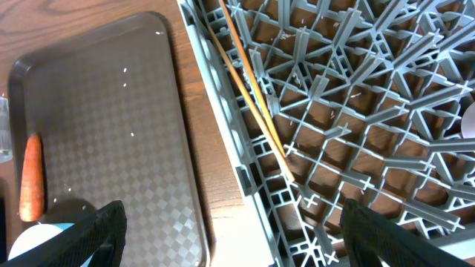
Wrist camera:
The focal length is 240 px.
(1) Are my finger tips less than 10 inches off from the carrot at x=32, y=191? Return a boolean.
Solution: false
